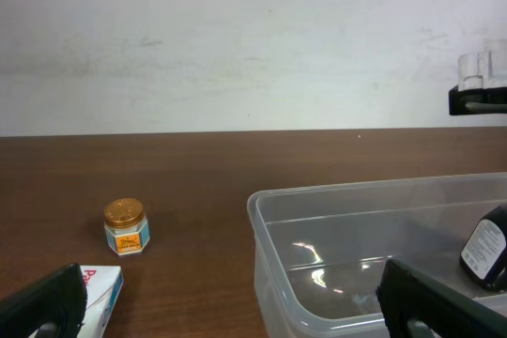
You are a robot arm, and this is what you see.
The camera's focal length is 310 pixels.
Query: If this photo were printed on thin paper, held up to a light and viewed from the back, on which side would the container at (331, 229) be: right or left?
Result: left
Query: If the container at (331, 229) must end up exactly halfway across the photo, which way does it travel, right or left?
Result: left
